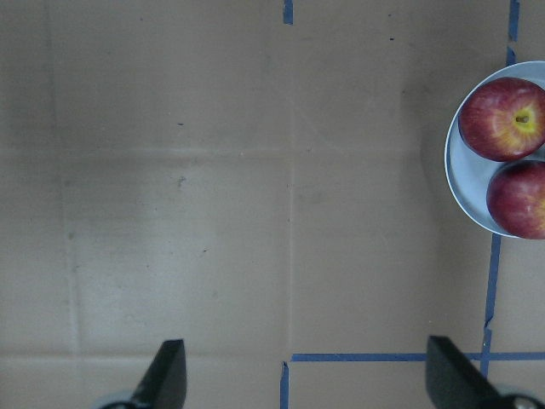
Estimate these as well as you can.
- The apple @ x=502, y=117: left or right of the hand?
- Right.
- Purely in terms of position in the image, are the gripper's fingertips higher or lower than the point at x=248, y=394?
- The gripper's fingertips are higher in the image.
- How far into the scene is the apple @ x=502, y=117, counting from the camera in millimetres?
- Estimated at 356 mm.
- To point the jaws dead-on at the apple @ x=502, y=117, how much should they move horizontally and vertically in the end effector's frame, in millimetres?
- Shift 193 mm right and 117 mm up.
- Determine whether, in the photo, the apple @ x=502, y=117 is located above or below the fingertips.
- The apple @ x=502, y=117 appears above the fingertips in the photo.
